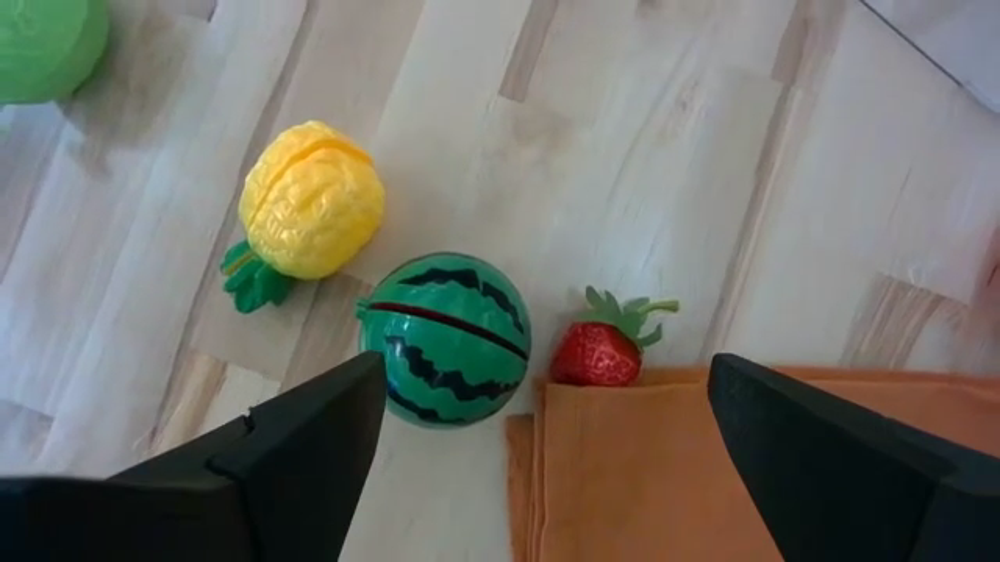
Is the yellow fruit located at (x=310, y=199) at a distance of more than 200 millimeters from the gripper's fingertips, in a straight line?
no

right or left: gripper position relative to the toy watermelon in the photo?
right

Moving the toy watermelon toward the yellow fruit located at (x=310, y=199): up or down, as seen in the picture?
up

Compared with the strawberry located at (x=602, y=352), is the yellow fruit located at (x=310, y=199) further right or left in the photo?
left

